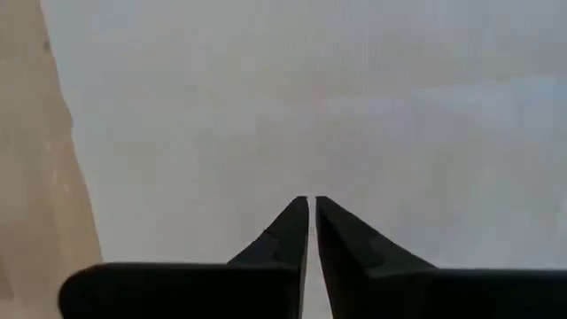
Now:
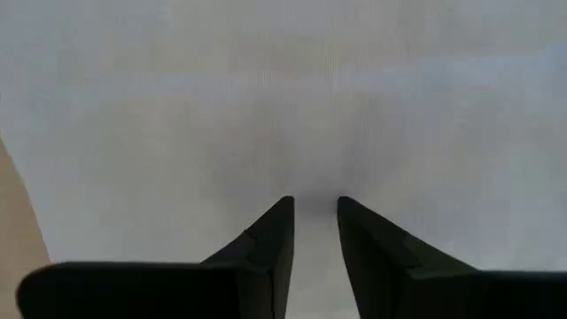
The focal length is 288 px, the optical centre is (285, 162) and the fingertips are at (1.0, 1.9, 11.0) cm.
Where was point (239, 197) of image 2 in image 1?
[252, 203]
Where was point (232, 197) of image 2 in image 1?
[247, 202]
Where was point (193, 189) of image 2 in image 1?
[215, 196]
